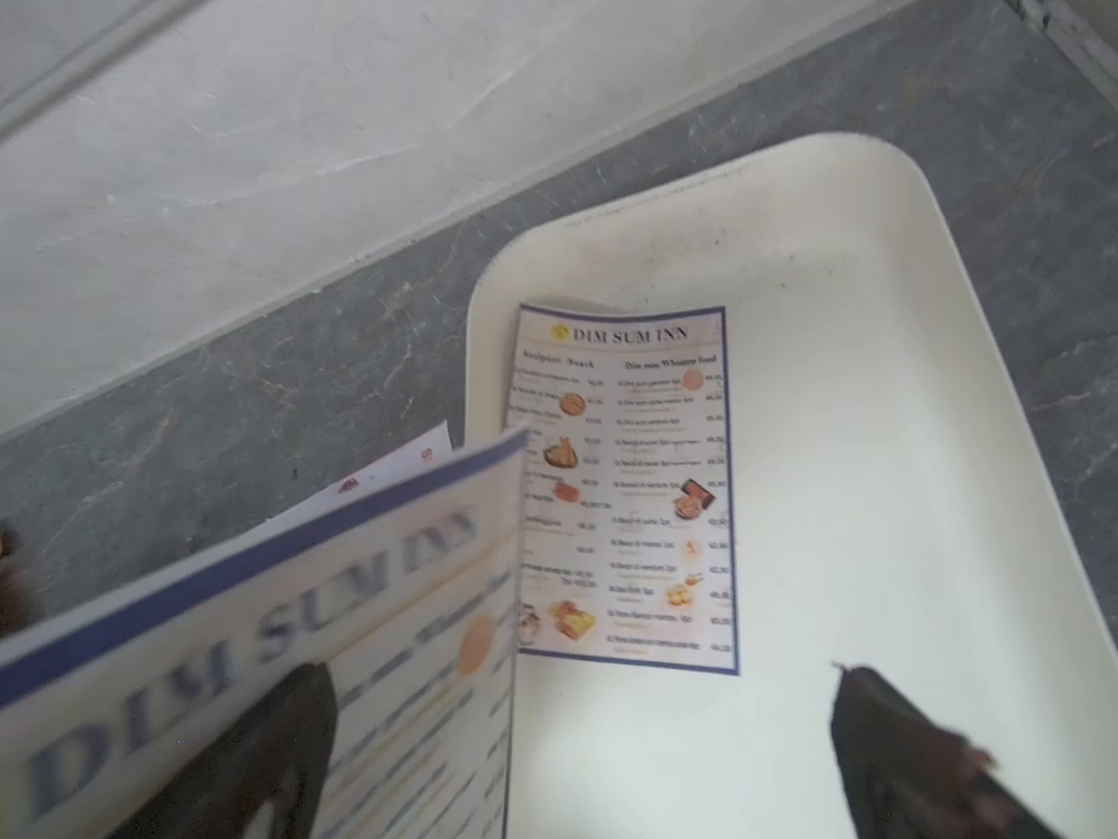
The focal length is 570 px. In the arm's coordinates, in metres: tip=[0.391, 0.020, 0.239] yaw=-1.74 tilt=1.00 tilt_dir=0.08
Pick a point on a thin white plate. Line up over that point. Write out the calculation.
Thin white plate: pixel (908, 565)
Where the gripper would land: (754, 691)
Error right in the picture ≈ 0.081 m
Error up in the picture ≈ 0.051 m
Picture right, in the arm's axes = (cos(yaw), sin(yaw)) = (cos(-1.74), sin(-1.74)) = (-0.168, -0.986)
Picture up, in the arm's axes = (-sin(yaw), cos(yaw)) = (0.986, -0.168)
Move = error right × picture right + error up × picture up = 0.081 × (-0.168, -0.986) + 0.051 × (0.986, -0.168) = (0.037, -0.088) m
Goal = tip + move = (0.391, 0.020) + (0.037, -0.088) = (0.428, -0.068) m
Length of the move = √(0.037² + (-0.088)²) = 0.095 m
Lined up before the move (within 0.02 m)? 0.095 ≥ 0.02, so no
